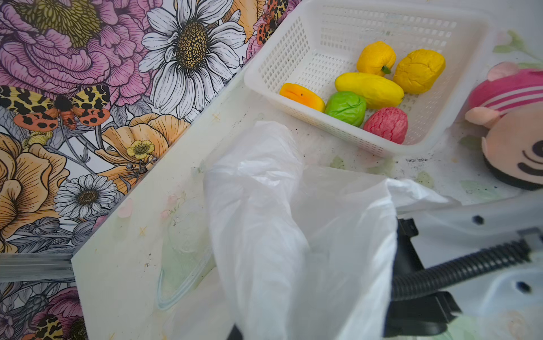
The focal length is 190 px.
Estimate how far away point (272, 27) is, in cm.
61.0
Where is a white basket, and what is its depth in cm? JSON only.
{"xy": [315, 45], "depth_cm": 49.0}
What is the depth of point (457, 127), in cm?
33.9
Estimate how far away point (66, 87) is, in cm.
36.5
